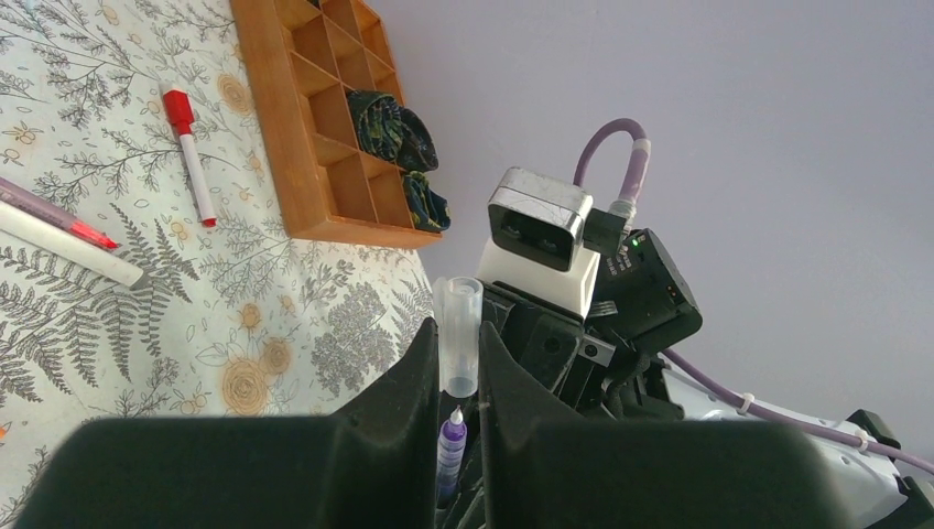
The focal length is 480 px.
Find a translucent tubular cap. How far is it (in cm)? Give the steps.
Pixel: (458, 292)
Edge pixels: (458, 278), (458, 397)
Apparent size = 397 - 278 = 119 px
Actual size ~ 3.7 cm
Distance from the camera = focal length * actual size / apparent size = 480 * 3.7 / 119 = 14.9 cm
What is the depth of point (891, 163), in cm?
58.1
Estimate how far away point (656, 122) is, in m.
0.642
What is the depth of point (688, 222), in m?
0.659
